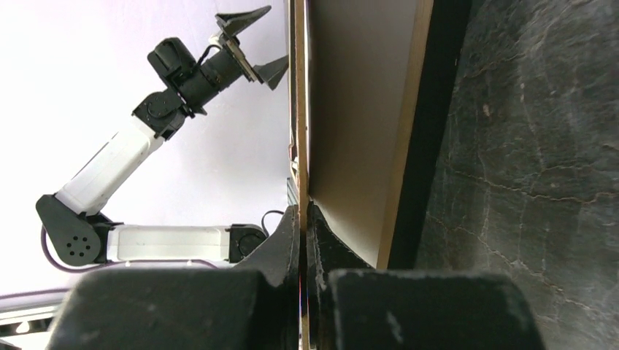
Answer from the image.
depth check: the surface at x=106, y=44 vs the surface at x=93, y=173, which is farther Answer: Farther: the surface at x=106, y=44
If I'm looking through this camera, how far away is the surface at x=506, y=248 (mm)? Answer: Roughly 138 millimetres from the viewpoint.
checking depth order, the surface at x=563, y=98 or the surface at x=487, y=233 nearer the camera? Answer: It's the surface at x=563, y=98.
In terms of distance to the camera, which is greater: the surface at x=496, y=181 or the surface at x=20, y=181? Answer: Probably the surface at x=20, y=181.
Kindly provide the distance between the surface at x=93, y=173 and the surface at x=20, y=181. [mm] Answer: It comes to 391 millimetres.
